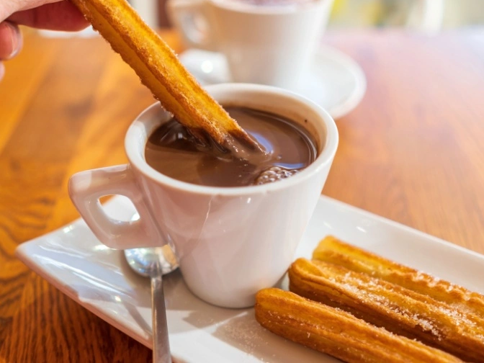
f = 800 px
Quick one: depth of the white ceramic cup seen at (213,215), in inches? Just the number.
Answer:
12.0
I'm about to grab the white ceramic cup seen at (213,215). How wide is it, in inches? Just the number.
Answer:
3.5
The cup rim seen at (233,191) vs the cup handle seen at (99,219): which is larger in real life?
Answer:
cup rim
Can you tell how far the cup handle seen at (99,219) is from the camera, in inches? Just the number.
Answer:
13.4
How far is the hot chocolate seen at (225,166) from the cup handle seen at (99,219), in inches? Just the number.
Answer:
2.3
Can you estimate how long the white saucer seen at (317,85) is, in inches? Just the number.
Answer:
5.0
How wide does the hand have to open to take the cup handle seen at (99,219), in inches? Just the number.
Answer:
1.0
